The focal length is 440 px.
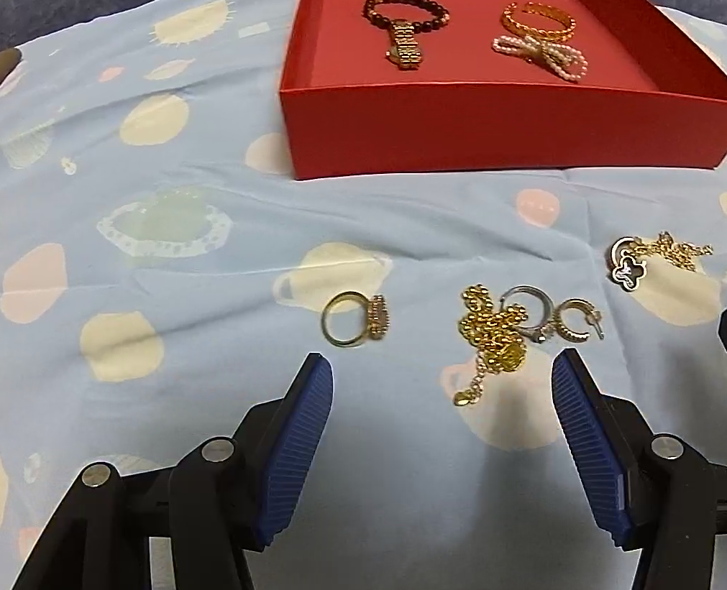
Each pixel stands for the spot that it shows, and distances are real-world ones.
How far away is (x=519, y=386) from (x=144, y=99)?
26.3 centimetres

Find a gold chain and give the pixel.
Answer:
[492, 343]

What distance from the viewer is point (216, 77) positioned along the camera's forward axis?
0.803 feet

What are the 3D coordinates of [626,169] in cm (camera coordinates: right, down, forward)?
(13.5, -6.4, 19.4)

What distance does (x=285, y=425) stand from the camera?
9.2cm

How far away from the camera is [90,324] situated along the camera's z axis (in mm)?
156

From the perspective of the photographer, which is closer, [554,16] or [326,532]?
[326,532]

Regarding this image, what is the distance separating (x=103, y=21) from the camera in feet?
1.063

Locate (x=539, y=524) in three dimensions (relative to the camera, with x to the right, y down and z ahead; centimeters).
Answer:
(5.1, 7.3, 11.8)

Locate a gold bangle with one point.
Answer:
(539, 20)

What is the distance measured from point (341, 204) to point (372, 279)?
0.125ft

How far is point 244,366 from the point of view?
0.151 metres

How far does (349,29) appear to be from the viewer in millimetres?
272

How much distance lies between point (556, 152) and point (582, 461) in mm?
149

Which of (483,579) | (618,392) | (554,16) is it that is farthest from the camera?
(554,16)

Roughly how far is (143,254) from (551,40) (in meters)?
0.292

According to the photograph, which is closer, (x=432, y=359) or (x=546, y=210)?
(x=432, y=359)

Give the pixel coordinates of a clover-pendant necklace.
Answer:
(654, 257)

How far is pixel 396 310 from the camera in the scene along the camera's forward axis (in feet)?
0.528

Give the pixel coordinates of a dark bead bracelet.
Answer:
(404, 11)

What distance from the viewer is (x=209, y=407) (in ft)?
0.471

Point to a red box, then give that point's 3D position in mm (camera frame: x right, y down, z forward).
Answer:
[514, 131], at (64, -70, 174)

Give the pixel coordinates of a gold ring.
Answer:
(356, 320)
